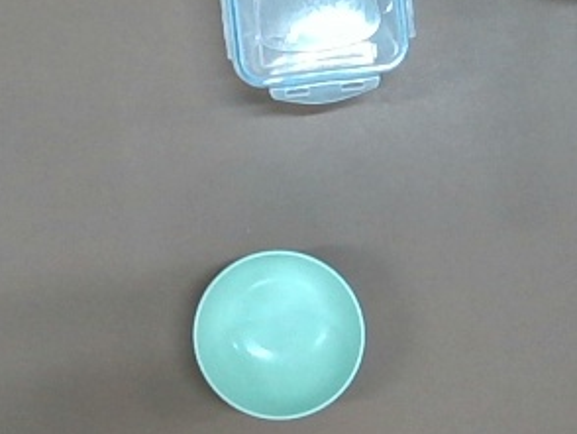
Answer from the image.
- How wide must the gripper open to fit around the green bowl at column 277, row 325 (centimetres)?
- Roughly 13.5 centimetres.
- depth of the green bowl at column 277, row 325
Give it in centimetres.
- Roughly 62.8 centimetres.
